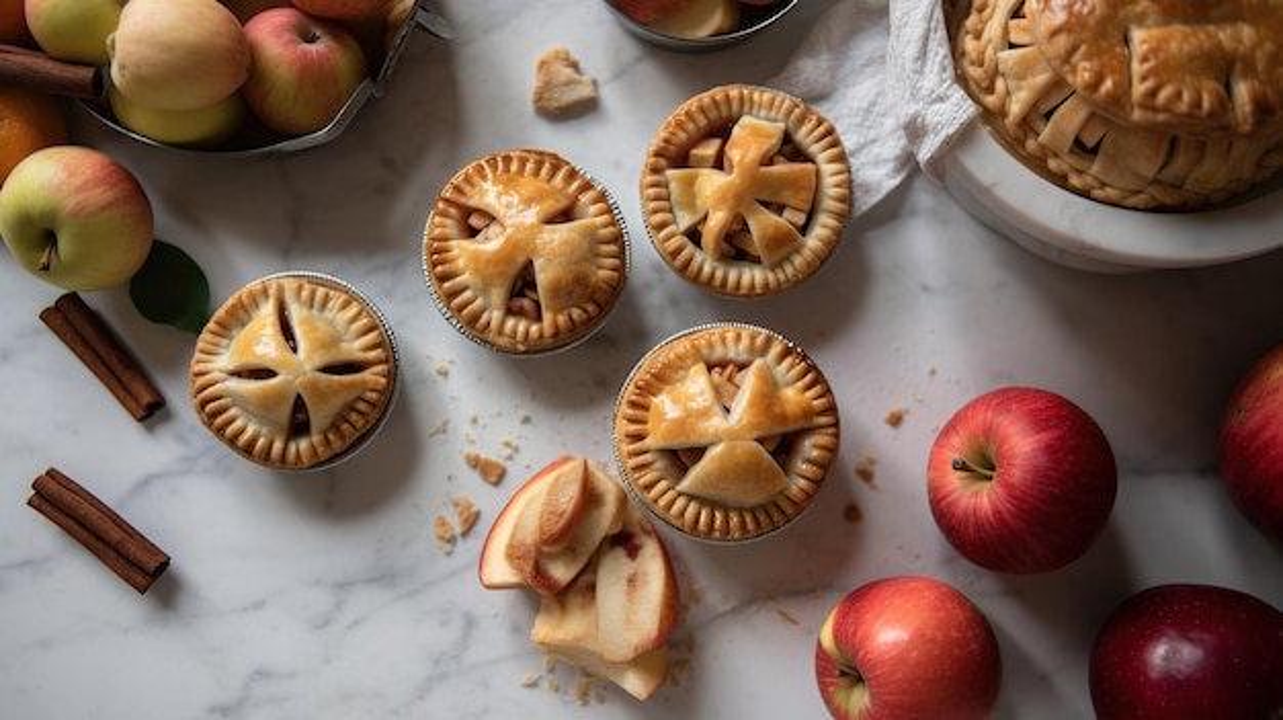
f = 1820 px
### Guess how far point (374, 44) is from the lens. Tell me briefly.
Point (374, 44) is at a depth of 75.7 cm.

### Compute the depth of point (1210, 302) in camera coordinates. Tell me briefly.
The range from the camera to point (1210, 302) is 76.6 cm.

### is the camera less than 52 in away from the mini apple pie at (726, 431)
yes

